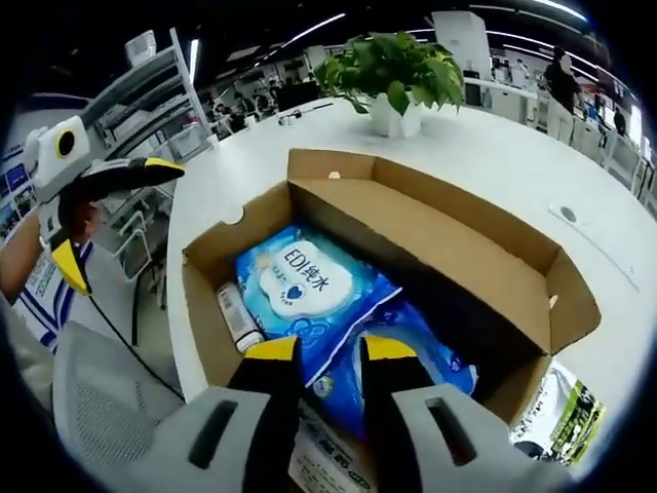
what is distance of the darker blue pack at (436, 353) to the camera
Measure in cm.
approx. 11.3 centimeters

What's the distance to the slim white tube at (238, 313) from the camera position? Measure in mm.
approx. 199 millimeters

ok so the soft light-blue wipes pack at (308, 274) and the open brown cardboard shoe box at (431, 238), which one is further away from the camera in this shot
the soft light-blue wipes pack

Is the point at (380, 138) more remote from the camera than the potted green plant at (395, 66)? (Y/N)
Y

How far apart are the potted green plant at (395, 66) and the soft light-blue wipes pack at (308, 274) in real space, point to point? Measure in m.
approx. 0.450 meters

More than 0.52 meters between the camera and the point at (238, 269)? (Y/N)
N

